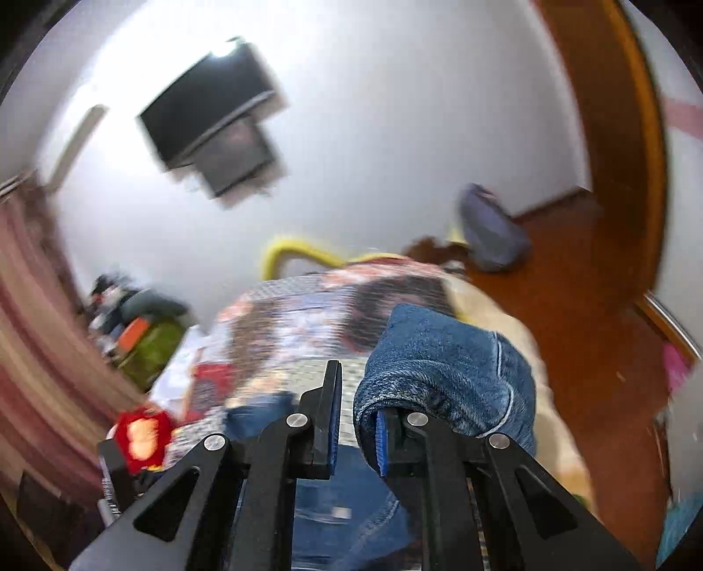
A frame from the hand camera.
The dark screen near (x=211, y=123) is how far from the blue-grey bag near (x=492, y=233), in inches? ~62.3 in
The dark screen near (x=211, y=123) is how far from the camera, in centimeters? I'd estimate 103.9 cm.
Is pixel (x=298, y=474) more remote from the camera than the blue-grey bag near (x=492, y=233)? No.
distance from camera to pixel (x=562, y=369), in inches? Close to 29.8 in.
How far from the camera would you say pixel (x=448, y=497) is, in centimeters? Depth: 4.5 cm.
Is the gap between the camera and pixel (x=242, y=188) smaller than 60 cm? No.
